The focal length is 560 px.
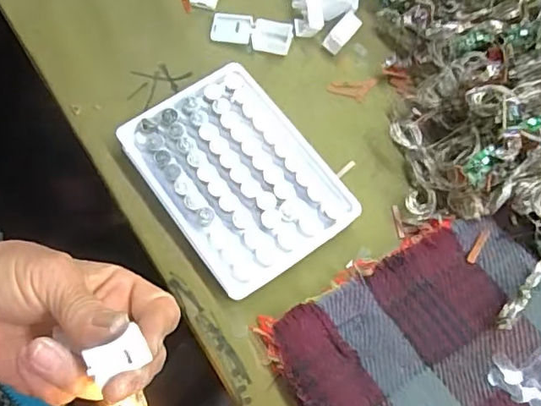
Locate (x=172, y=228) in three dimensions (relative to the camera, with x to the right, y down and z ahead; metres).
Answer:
(-0.060, 0.016, 0.331)

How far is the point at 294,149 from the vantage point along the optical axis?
0.34 meters

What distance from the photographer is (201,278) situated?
323 mm

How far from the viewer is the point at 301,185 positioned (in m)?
0.34

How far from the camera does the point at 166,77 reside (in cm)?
37.6

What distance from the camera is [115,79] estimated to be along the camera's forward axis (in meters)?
0.37

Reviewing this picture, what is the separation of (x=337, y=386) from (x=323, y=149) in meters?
0.15

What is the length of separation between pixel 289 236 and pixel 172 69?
0.467ft

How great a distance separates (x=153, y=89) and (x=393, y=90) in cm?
16.3

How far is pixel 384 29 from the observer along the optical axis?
1.316 ft

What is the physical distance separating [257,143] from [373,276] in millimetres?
105

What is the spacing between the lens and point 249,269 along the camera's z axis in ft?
1.05

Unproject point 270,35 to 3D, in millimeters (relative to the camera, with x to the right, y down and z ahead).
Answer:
(-2, -114, 387)

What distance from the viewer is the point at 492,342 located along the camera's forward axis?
12.26 inches

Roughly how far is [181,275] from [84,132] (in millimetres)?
118

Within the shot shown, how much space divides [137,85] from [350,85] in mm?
143

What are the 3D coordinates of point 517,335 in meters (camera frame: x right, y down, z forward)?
(0.134, 0.073, 0.312)

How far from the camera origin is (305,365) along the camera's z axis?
0.966 ft
